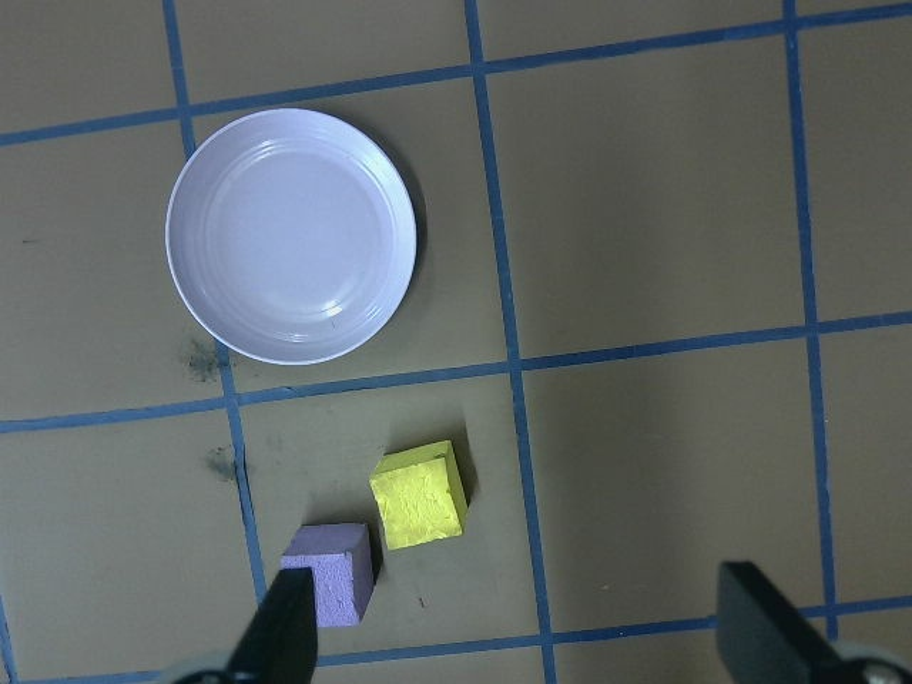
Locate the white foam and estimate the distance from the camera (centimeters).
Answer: I can't find the white foam in this picture.
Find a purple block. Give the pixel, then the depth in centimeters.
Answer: (332,573), 50.2 cm
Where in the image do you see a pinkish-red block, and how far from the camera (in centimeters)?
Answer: I can't answer that: there isn't a pinkish-red block in the photo.
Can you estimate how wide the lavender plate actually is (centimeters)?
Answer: ~20.2 cm.
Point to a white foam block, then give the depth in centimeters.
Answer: The camera can't see the white foam block from here.
